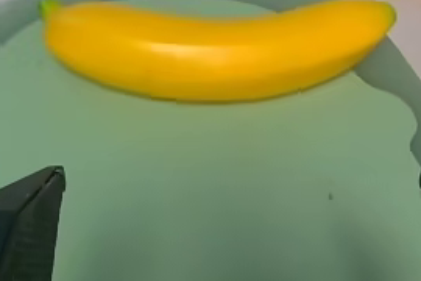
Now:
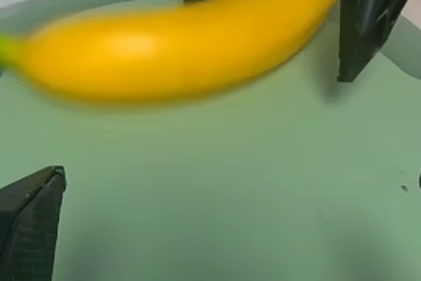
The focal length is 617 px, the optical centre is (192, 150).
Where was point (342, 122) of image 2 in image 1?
[288, 128]
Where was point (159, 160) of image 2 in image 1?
[109, 157]
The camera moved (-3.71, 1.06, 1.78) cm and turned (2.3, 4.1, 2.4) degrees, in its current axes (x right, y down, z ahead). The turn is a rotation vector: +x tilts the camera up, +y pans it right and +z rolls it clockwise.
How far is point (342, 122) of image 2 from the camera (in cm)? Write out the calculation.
Match in image 1: (288, 128)
Lens distortion: small
With the camera's turn undone = (288, 128) rotated by (-2.3, -4.1, -2.4) degrees = (243, 150)
Shift in x = 243 - 342 = -99 px
Pixels from centre = 243 - 192 = 51 px
Depth = (focal length * move right - pixels from centre * move ahead) / shift = (617 * (-3.71) - 51 * 1.78) / (-99) = (-2289.07 - 90.78) / (-99) = -2379.85 / (-99) = 24.0 cm
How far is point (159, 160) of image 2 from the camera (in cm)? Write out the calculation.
Match in image 1: (109, 157)
Lens distortion: small
With the camera's turn undone = (109, 157) rotated by (-2.3, -4.1, -2.4) degrees = (64, 186)
Shift in x = 64 - 159 = -95 px
Pixels from centre = 64 - 192 = -128 px
Depth = (focal length * move right - pixels from centre * move ahead) / shift = (617 * (-3.71) - (-128) * 1.78) / (-95) = (-2289.07 - (-227.84)) / (-95) = -2061.23 / (-95) = 21.7 cm
